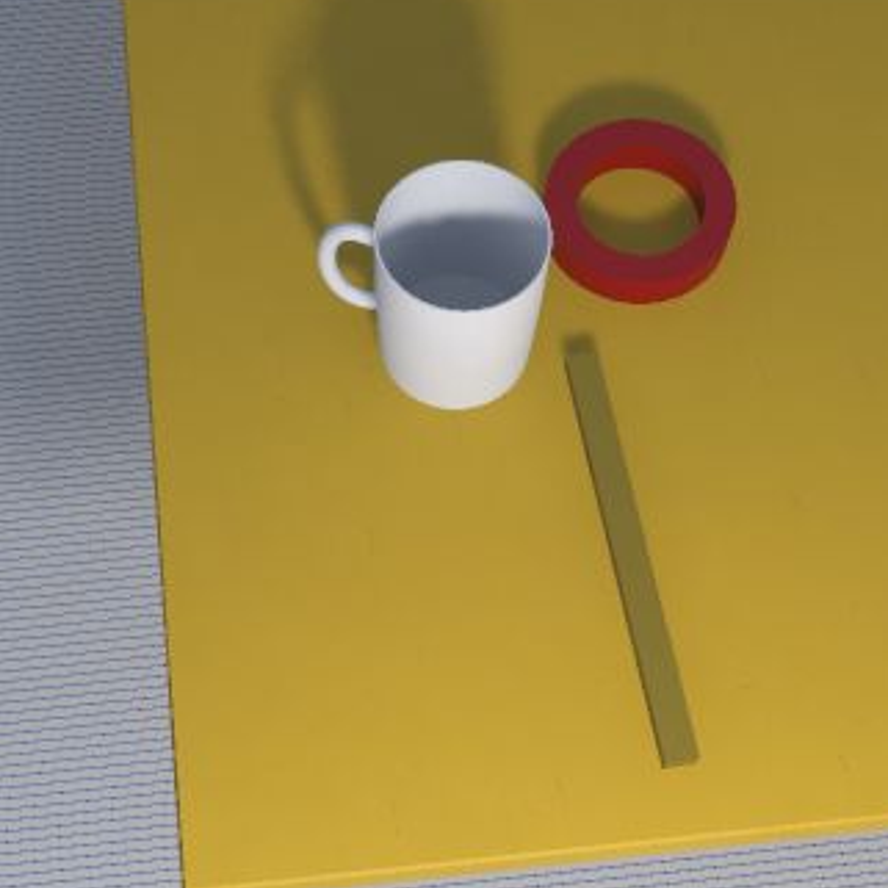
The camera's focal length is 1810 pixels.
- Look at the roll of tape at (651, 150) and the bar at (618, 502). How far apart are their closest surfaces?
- About 42 mm
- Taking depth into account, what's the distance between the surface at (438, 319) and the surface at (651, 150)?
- About 225 mm
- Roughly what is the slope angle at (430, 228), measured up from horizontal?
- About 89°
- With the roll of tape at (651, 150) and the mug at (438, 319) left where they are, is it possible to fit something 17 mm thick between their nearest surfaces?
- Yes
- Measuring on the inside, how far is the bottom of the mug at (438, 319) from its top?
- About 109 mm
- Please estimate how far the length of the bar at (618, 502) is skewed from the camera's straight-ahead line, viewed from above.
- About 15°
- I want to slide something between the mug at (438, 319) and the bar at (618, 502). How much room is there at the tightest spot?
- About 21 mm
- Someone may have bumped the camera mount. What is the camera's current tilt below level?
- About 64°
